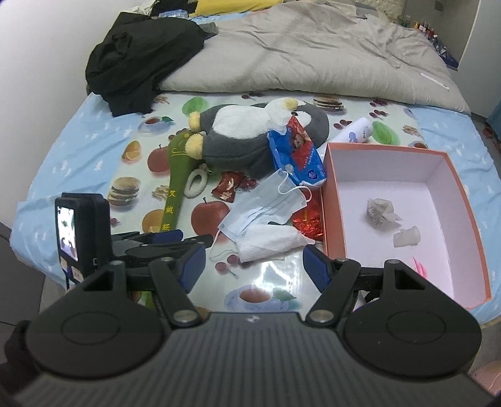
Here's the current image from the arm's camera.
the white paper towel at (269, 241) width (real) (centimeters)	6
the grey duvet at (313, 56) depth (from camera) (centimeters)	65
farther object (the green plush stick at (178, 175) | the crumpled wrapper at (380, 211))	green plush stick
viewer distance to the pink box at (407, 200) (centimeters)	46
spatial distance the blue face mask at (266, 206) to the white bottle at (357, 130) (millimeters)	296
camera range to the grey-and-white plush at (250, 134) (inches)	18
